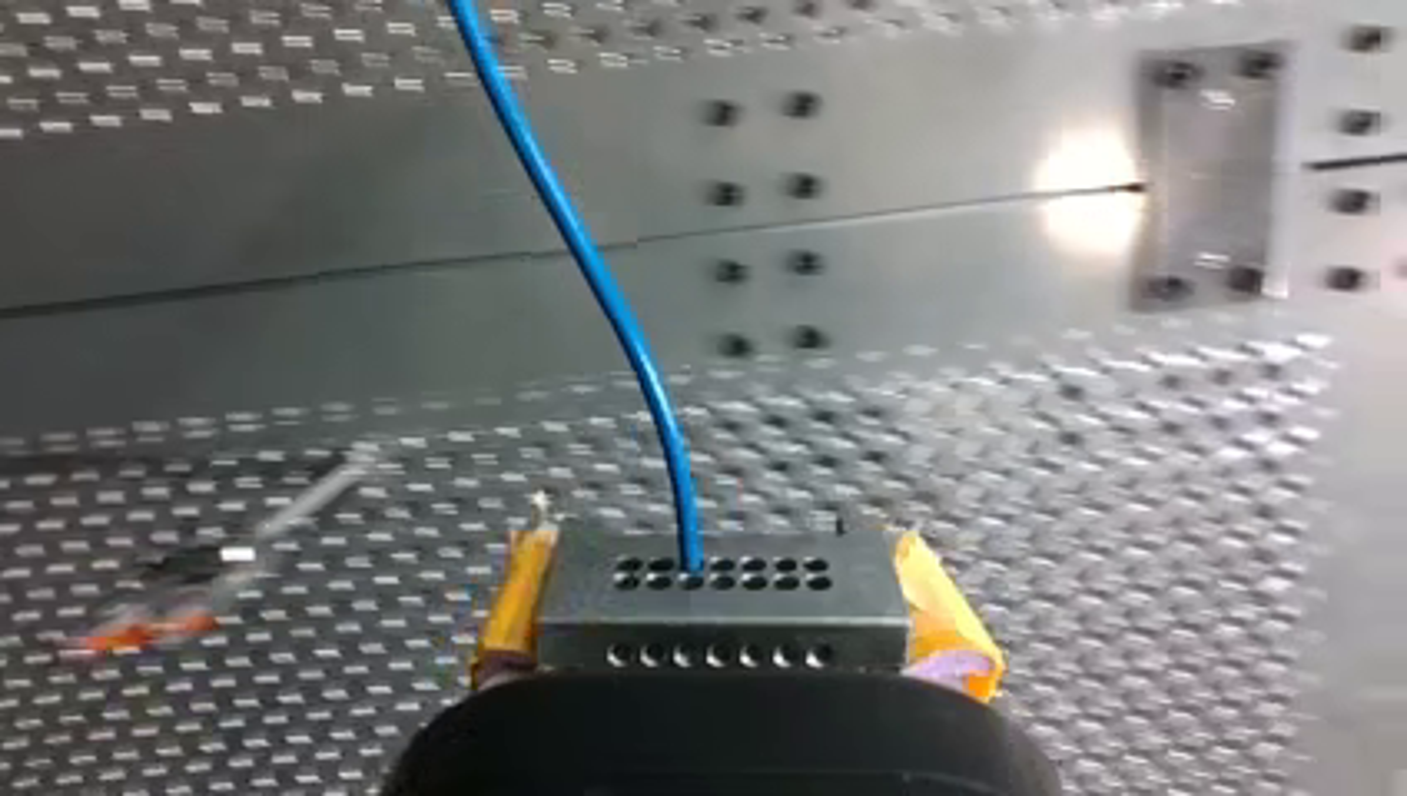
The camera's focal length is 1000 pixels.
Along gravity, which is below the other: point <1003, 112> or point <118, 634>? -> point <1003, 112>
